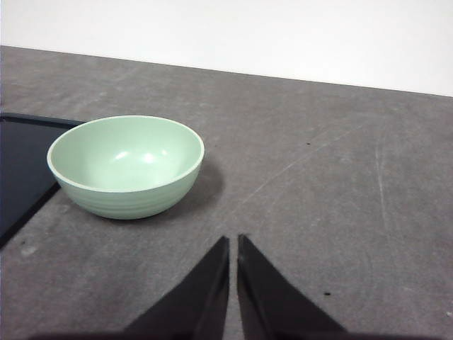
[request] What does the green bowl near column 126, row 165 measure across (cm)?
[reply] 12.1
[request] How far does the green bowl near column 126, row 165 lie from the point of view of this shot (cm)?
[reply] 35.8
